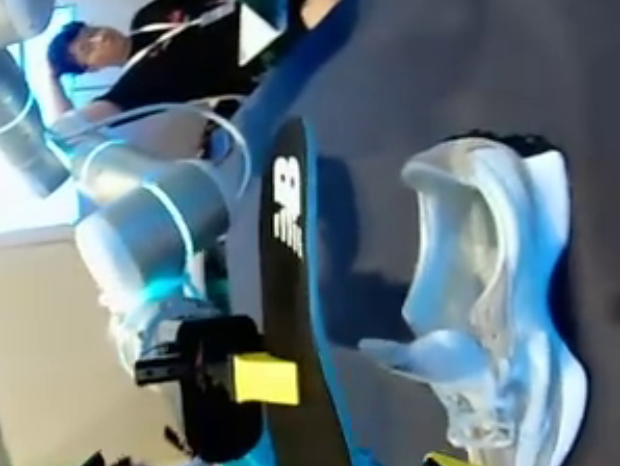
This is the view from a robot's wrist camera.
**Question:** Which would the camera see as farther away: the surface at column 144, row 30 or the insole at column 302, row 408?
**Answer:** The surface at column 144, row 30

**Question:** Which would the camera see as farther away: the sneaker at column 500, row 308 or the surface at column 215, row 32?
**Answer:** The surface at column 215, row 32

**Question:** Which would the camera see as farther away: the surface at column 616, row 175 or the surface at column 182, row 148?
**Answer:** The surface at column 182, row 148

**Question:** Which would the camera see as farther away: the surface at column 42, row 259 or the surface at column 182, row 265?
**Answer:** The surface at column 42, row 259

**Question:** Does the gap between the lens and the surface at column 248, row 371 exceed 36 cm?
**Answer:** No

